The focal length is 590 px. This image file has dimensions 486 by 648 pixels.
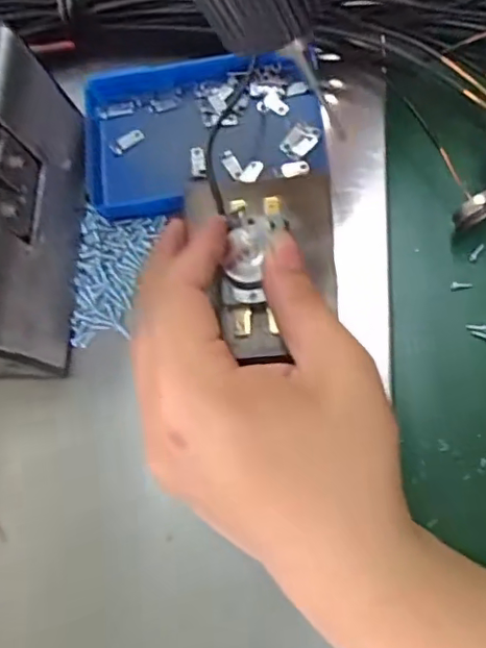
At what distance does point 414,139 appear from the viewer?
11.56 inches

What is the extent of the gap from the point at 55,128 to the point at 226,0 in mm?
151

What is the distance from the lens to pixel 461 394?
10.38 inches

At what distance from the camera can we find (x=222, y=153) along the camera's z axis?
286mm

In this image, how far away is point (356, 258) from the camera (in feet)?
0.963

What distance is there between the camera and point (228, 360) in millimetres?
199

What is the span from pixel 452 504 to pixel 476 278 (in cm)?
10.7

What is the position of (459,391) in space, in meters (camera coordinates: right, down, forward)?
(0.102, 0.032, 0.264)

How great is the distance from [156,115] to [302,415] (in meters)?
0.186

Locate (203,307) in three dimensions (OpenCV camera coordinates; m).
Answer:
(-0.012, -0.005, 0.207)

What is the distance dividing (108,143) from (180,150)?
0.038m

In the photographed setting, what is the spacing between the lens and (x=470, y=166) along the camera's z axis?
0.950ft

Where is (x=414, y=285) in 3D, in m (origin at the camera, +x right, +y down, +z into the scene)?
(0.086, -0.019, 0.281)

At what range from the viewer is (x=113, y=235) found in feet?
0.958

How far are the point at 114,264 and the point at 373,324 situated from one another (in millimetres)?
128

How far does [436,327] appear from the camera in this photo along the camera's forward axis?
273 millimetres

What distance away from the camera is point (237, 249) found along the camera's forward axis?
0.230 metres

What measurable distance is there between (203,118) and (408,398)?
170 mm
